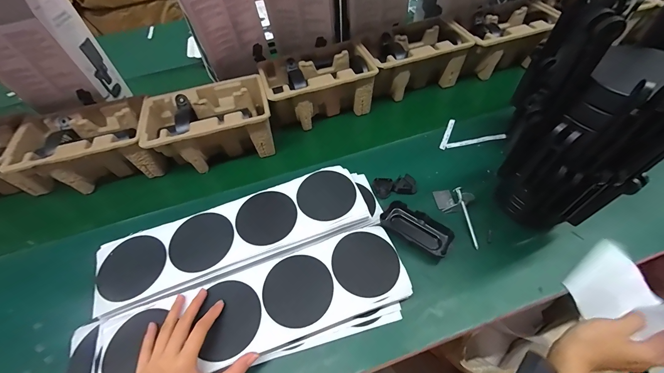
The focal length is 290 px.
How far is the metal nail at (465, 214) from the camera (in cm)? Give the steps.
Edges: (456, 187), (476, 249)
Physical span ≈ 10.5 cm
Span in pixels = √((476 - 456)² + (249 - 187)²) = 65 px
Depth = focal length × physical span / span in pixels = 290 × 10.5 / 65 = 46.8 cm
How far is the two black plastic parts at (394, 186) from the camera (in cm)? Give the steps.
Edges: (372, 189), (416, 183)
Physical span ≈ 7.8 cm
Span in pixels = √((416 - 372)² + (189 - 183)²) = 44 px
Depth = focal length × physical span / span in pixels = 290 × 7.8 / 44 = 51.4 cm
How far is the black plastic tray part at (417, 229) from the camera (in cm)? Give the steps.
Edges: (386, 209), (449, 245)
Physical span ≈ 11.4 cm
Span in pixels = √((449 - 386)² + (245 - 209)²) = 73 px
Depth = focal length × physical span / span in pixels = 290 × 11.4 / 73 = 45.3 cm
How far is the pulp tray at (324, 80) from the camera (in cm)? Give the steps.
Edges: (267, 97), (378, 71)
Physical span ≈ 25.3 cm
Span in pixels = √((378 - 267)² + (97 - 71)²) = 114 px
Depth = focal length × physical span / span in pixels = 290 × 25.3 / 114 = 64.4 cm
